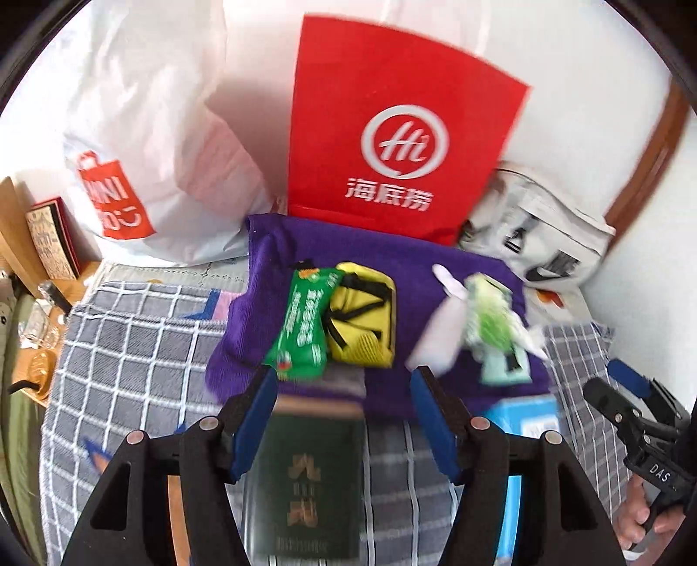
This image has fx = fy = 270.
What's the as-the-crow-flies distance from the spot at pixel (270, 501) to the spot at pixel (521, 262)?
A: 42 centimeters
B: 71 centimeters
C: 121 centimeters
A
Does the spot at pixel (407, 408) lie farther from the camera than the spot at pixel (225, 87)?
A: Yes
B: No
B
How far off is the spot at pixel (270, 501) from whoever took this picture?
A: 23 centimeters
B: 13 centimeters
B
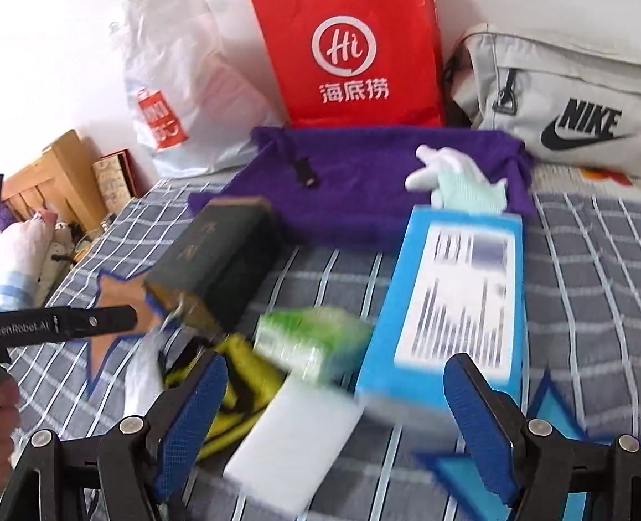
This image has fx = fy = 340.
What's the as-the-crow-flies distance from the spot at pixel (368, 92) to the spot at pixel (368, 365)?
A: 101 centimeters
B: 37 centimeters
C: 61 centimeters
B
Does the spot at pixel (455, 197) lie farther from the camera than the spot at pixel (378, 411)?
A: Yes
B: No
A
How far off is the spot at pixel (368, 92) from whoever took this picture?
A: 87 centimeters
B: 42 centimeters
B
